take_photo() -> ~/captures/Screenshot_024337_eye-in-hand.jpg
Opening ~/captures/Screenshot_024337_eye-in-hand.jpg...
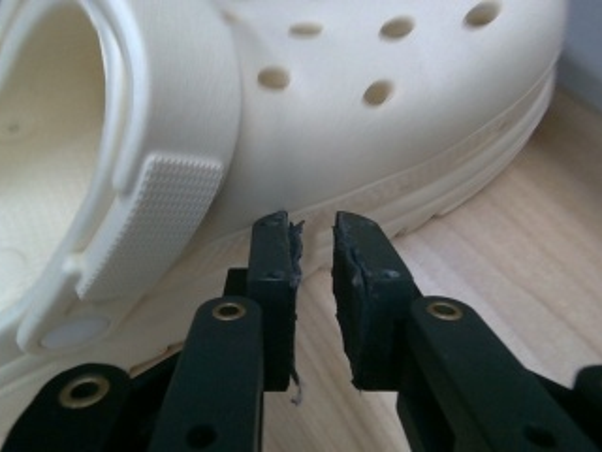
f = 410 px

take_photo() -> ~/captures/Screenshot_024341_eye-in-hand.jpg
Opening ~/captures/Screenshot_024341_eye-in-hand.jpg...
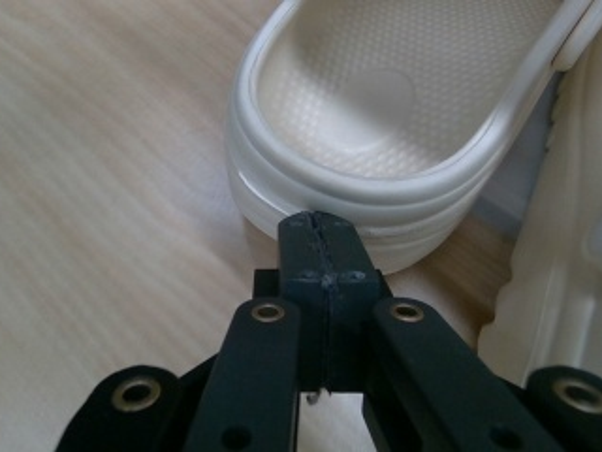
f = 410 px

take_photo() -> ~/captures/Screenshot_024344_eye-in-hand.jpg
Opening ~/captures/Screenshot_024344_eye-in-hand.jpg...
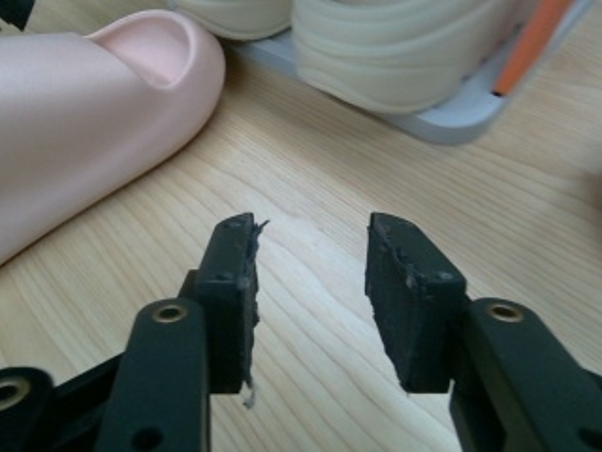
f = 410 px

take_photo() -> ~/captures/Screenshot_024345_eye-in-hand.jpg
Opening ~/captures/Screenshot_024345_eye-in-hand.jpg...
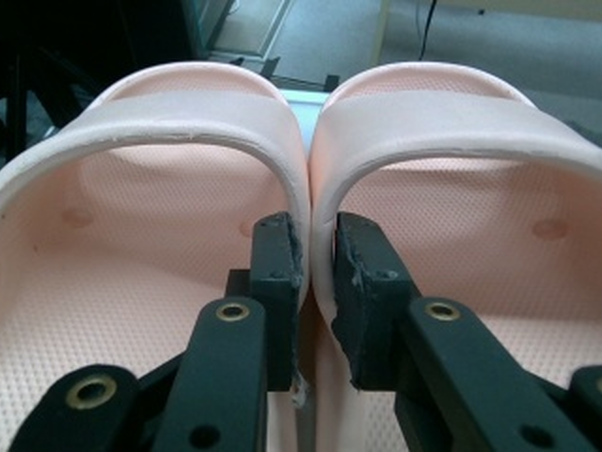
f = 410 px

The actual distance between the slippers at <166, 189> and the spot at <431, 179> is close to 12 cm.
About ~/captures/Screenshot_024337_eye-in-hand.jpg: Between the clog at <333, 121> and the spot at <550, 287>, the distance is 10 cm.
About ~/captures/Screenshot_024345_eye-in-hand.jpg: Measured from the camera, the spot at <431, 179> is 18 cm away.
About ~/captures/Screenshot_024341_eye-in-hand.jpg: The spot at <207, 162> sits 17 cm from the camera.
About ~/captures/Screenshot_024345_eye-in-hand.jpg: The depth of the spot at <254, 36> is 176 cm.
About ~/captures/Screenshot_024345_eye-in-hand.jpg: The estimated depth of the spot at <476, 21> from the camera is 176 cm.
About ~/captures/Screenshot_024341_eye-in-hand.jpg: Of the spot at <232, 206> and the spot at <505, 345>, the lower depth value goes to the spot at <505, 345>.
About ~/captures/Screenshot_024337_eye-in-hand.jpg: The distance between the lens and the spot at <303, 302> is 15 cm.
